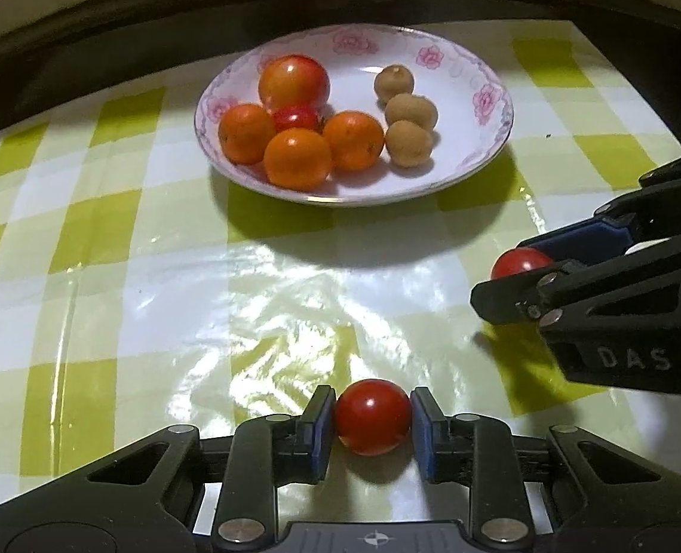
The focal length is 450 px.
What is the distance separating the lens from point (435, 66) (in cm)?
28.1

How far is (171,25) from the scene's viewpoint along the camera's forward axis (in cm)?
29.3

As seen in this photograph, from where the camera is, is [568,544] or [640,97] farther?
[640,97]

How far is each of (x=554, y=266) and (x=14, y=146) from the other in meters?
0.404

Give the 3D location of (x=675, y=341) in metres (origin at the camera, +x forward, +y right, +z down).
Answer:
(0.070, 0.066, 0.012)

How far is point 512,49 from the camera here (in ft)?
1.038

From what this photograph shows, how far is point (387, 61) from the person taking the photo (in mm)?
295

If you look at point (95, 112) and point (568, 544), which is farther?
point (95, 112)

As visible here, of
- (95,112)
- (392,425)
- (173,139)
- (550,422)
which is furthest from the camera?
(95,112)

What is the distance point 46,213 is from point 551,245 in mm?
295

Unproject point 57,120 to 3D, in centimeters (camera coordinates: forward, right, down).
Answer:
(30.8, -24.4, -13.4)

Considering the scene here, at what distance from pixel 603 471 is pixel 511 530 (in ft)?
0.108

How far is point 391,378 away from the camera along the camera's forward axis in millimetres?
182

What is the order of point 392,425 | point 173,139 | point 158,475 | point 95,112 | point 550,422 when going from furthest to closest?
point 95,112 → point 173,139 → point 550,422 → point 392,425 → point 158,475

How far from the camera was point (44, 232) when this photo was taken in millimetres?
239

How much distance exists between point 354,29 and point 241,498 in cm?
31.5

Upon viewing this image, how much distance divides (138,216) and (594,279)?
233 mm

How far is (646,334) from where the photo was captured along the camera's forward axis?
77 millimetres

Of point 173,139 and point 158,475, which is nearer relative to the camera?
point 158,475

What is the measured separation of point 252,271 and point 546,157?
0.191m

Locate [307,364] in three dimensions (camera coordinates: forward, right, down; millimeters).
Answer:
(188, -14, 37)

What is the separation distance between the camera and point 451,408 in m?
0.173

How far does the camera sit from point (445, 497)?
0.152m
